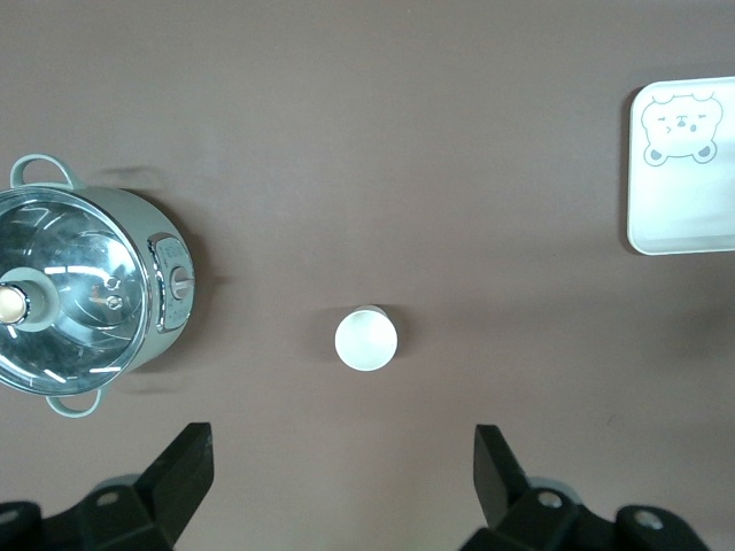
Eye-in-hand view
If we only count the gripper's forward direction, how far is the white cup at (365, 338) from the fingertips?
About 382 millimeters.
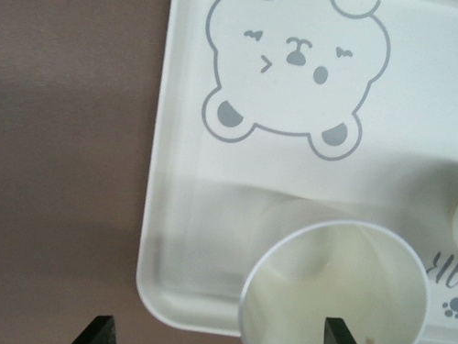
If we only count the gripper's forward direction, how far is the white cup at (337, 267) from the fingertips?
About 60 millimeters.
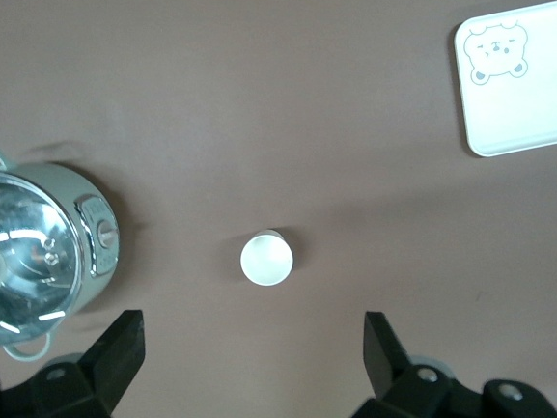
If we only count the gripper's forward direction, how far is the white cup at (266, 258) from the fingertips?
About 383 millimeters.
